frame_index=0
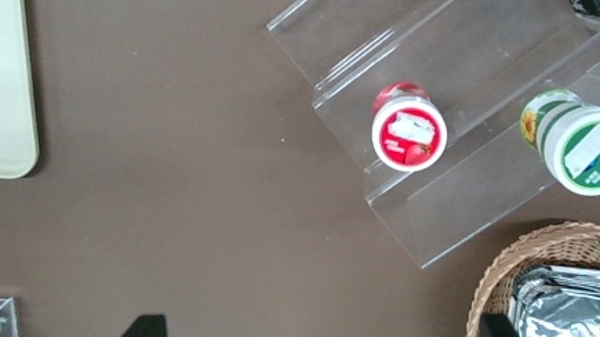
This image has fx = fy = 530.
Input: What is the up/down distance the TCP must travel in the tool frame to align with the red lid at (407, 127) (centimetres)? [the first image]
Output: 2.8 cm up
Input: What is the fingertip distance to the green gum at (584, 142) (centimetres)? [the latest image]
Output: about 23.1 cm
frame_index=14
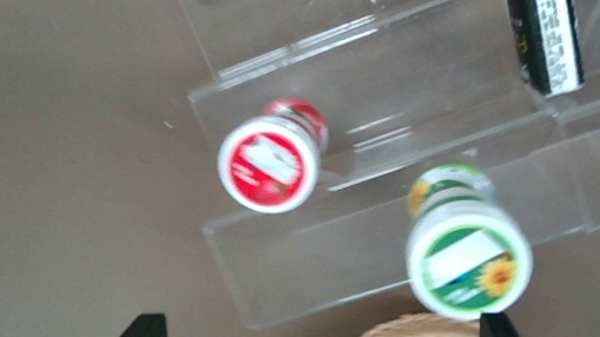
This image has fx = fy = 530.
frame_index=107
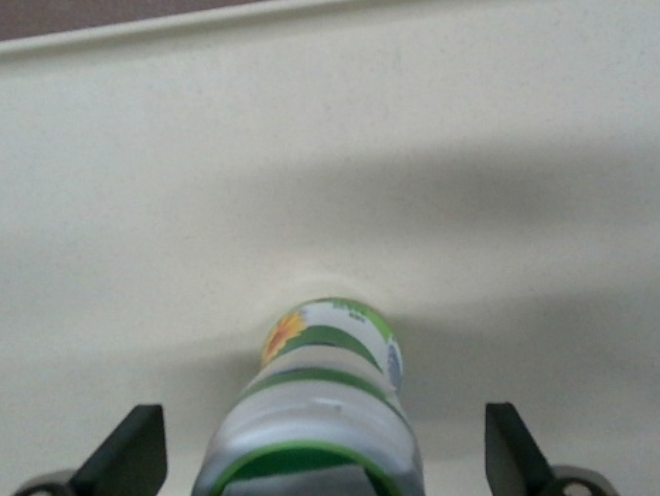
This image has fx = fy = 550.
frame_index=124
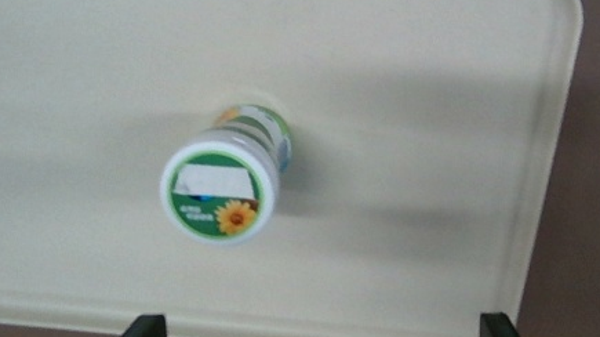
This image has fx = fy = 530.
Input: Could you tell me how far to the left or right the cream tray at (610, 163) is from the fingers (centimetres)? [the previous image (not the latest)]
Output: 9.4 cm to the right
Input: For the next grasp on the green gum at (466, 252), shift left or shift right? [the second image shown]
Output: right
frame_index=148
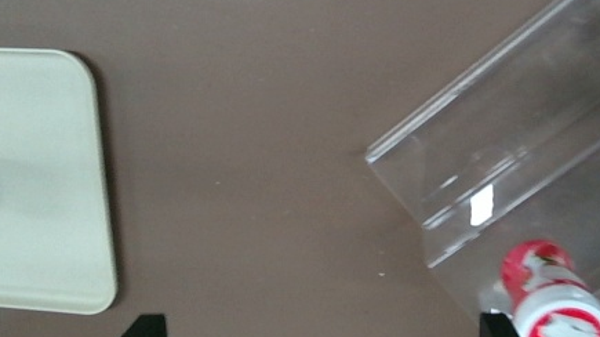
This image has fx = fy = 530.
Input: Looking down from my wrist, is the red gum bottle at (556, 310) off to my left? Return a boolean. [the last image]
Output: false
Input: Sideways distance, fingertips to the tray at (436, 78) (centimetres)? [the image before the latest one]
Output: 5.5 cm to the right
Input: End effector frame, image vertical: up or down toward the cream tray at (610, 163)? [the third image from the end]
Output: up
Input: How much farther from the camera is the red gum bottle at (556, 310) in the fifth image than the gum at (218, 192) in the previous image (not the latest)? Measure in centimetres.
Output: 5.3 cm
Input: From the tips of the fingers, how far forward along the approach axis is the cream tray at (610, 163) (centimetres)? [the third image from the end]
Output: about 4.1 cm
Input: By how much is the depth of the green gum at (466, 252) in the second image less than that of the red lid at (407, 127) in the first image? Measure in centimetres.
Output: 14.4 cm
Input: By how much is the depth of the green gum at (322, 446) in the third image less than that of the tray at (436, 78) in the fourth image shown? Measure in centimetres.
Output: 20.5 cm
